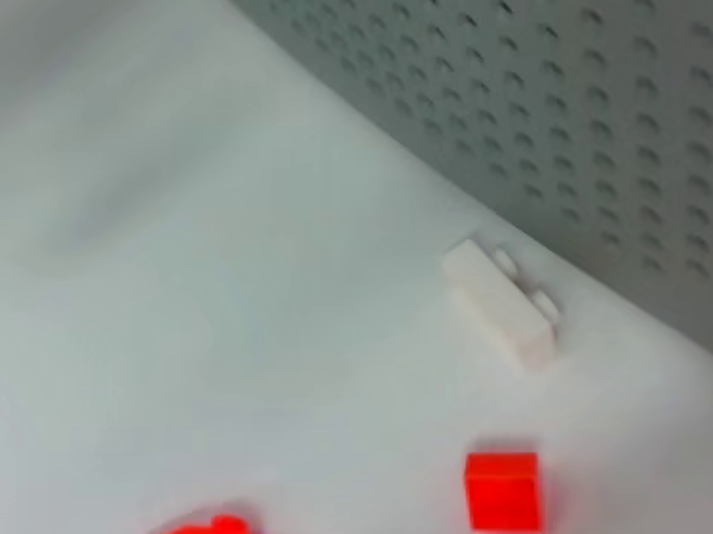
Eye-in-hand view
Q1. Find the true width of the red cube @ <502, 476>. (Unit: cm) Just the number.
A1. 1.6

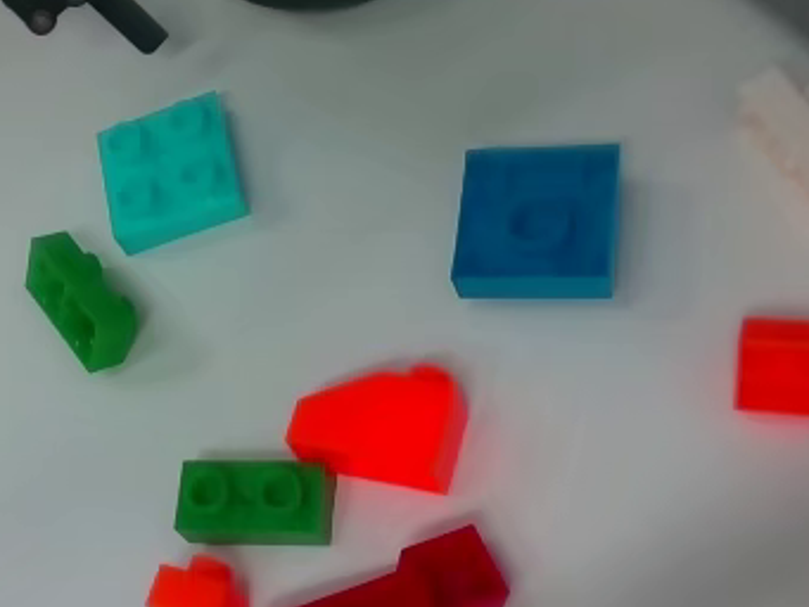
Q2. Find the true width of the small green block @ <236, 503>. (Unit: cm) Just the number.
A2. 1.7

